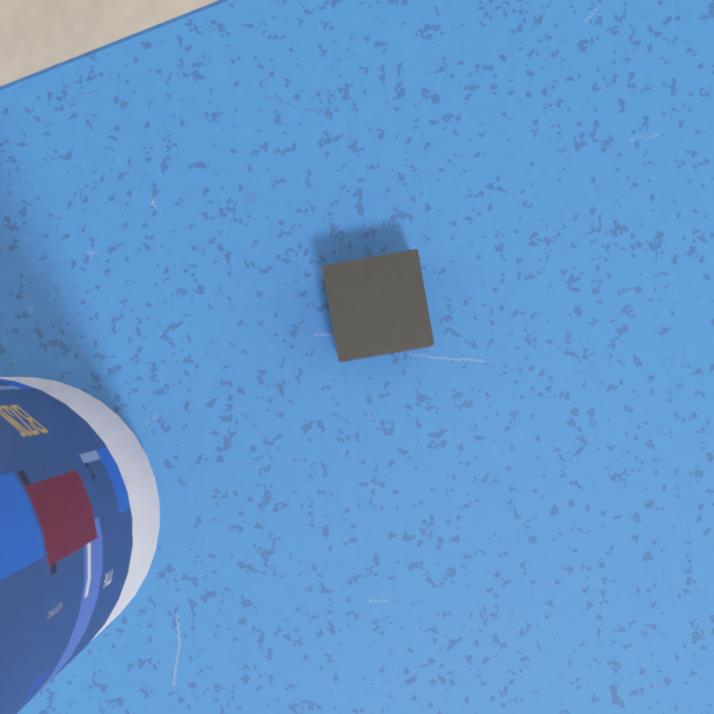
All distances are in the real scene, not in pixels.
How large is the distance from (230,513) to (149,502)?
0.028 m

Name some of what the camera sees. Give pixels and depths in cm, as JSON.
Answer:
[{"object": "cube", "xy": [378, 305], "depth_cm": 31.1}]

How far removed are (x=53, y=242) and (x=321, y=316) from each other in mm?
89

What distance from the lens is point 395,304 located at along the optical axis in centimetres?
31.1

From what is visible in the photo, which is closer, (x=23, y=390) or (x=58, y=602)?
(x=58, y=602)

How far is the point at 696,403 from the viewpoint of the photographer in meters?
0.338

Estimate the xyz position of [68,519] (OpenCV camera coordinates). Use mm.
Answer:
(-65, 36, 239)

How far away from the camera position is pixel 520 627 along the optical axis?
337 millimetres

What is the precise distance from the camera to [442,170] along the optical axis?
340 mm

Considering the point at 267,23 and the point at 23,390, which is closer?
the point at 23,390

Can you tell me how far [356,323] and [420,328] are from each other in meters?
0.019

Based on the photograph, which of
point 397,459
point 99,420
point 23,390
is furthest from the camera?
point 397,459

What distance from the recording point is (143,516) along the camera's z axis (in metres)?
0.313

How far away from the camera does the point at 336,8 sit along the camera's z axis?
341mm

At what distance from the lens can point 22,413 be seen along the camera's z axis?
25.6 centimetres

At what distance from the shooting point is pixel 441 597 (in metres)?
0.337

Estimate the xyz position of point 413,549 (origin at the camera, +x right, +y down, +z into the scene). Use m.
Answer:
(0.018, 0.061, 0.337)

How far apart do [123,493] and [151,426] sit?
48mm
